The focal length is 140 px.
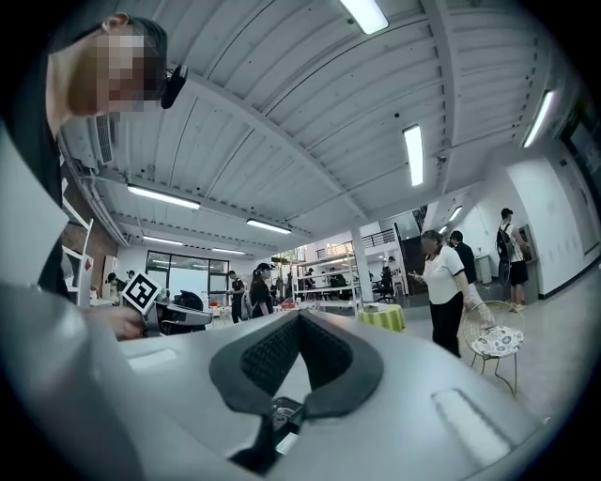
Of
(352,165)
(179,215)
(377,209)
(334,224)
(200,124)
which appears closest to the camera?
(200,124)

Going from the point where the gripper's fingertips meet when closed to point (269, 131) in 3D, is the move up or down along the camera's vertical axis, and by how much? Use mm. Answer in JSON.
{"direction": "up", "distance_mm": 1195}

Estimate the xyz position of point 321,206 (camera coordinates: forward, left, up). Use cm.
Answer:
(294.8, -45.1, 73.4)

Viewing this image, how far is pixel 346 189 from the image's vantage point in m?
2.611

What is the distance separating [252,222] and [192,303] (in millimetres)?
2212

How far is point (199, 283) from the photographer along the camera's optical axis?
5019 mm

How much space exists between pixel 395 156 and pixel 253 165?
2224 mm

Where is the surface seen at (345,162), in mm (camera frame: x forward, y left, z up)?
(1989, -694, 1209)

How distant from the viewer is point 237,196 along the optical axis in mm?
2544

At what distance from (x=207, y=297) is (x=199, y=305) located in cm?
554.7

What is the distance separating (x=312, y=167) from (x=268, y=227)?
176.7cm

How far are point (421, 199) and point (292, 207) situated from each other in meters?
3.107

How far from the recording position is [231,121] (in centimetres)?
121.6

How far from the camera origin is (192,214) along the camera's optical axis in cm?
286.4

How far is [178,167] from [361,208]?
371.2 centimetres

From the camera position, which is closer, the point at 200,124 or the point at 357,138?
the point at 200,124

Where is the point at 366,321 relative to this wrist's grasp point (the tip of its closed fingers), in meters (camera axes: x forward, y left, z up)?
(1.479, -0.862, -0.994)

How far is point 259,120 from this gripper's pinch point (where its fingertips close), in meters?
1.656

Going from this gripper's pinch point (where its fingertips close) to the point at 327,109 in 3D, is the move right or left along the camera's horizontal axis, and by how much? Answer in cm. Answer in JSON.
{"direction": "right", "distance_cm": 29.9}

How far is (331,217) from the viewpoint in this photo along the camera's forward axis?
3.769 metres

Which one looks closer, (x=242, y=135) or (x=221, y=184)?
(x=242, y=135)

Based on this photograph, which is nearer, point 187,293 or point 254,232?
point 187,293

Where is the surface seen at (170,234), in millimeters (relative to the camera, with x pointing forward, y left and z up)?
(3235, 3745, 181)

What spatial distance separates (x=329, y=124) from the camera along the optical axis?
1.385 metres

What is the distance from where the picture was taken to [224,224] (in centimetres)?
355.7

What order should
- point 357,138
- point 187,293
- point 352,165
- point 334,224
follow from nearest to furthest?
point 187,293, point 357,138, point 352,165, point 334,224

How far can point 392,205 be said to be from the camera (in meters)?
3.203
